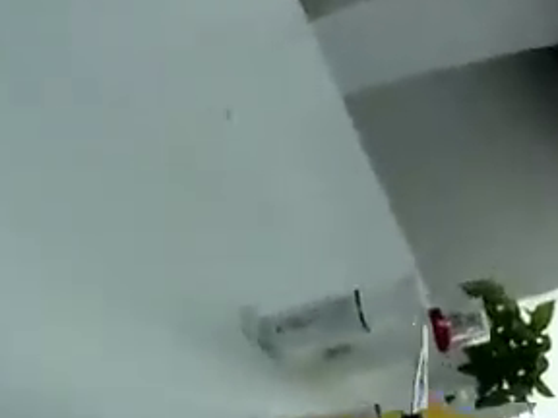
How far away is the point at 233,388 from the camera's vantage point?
0.813 ft

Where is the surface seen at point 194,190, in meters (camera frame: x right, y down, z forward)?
(-0.061, -0.013, 0.289)

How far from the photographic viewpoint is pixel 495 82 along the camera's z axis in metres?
3.156

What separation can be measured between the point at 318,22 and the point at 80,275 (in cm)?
257.0

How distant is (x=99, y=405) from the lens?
0.154 meters

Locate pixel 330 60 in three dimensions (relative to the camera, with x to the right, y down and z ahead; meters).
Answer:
(0.306, -1.001, 2.645)

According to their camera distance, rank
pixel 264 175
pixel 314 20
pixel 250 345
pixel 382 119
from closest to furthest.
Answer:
pixel 250 345 < pixel 264 175 < pixel 314 20 < pixel 382 119

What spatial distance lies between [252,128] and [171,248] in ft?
0.685

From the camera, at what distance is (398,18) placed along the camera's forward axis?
235.4cm

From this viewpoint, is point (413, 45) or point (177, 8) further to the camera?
point (413, 45)

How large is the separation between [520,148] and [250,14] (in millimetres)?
2849

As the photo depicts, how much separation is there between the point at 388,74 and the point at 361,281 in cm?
237.6

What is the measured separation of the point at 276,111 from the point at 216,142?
0.619 ft

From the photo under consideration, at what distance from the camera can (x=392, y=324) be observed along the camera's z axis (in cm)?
26.8

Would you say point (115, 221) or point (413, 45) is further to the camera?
point (413, 45)

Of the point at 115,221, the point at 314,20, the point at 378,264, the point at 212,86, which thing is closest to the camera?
the point at 115,221

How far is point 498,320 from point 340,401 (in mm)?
667

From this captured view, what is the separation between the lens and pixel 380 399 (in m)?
0.528

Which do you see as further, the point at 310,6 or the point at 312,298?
the point at 310,6

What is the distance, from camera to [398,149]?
317.0 centimetres

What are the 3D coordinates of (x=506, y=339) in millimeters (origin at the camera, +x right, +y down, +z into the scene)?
(523, 315, 824)

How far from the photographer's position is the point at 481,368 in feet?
2.648

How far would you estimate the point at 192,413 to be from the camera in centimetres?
20.5
